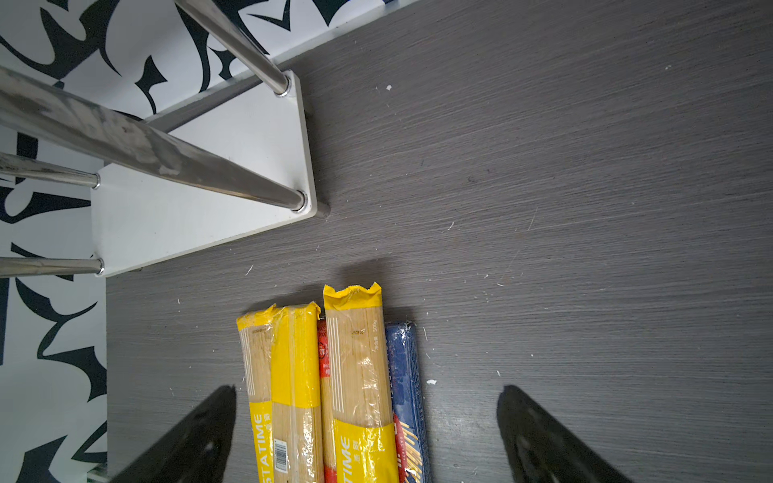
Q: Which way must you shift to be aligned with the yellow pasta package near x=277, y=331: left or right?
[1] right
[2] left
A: [2] left
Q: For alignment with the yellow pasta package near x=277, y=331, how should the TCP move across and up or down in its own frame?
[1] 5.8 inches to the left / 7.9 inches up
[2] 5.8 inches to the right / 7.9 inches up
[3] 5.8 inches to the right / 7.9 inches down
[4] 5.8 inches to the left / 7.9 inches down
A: [4] 5.8 inches to the left / 7.9 inches down
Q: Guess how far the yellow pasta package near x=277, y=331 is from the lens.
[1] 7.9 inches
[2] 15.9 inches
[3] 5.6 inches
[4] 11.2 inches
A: [2] 15.9 inches
